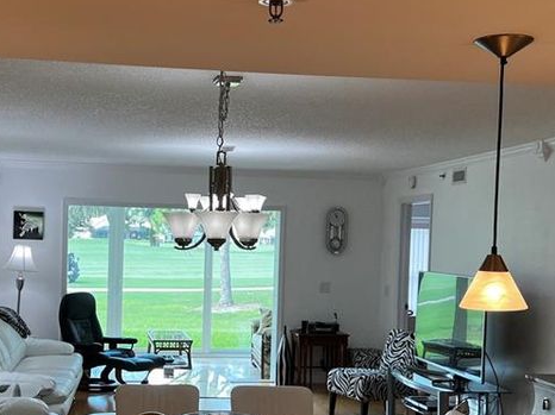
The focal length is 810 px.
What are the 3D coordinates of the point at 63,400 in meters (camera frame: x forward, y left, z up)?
(6.49, 1.77, -1.60)

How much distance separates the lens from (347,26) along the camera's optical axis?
193cm

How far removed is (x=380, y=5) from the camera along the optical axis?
1762 mm

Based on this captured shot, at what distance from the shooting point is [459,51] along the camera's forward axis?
219 cm

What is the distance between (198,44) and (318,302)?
25.5 feet

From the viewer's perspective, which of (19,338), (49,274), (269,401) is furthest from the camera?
(49,274)

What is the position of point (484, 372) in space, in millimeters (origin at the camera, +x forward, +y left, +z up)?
(6454, -1613, -1307)

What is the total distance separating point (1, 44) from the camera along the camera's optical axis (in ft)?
7.08

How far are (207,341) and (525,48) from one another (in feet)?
28.8

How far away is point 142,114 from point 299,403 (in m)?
2.16

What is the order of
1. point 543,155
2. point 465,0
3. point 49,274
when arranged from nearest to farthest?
point 465,0 < point 543,155 < point 49,274

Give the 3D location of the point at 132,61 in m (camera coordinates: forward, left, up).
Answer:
(2.33, 0.42, 0.42)

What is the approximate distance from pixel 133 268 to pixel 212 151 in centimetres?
300

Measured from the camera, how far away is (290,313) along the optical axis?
31.6 ft

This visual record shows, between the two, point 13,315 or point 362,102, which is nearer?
point 362,102

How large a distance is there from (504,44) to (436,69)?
1.28 feet

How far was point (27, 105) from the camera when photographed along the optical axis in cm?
505

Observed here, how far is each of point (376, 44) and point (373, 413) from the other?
665 cm

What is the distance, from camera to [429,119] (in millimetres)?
5395

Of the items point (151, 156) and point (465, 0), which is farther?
point (151, 156)

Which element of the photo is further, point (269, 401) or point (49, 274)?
point (49, 274)

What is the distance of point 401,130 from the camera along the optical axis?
591 cm

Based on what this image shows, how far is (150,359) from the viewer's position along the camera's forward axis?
847 cm
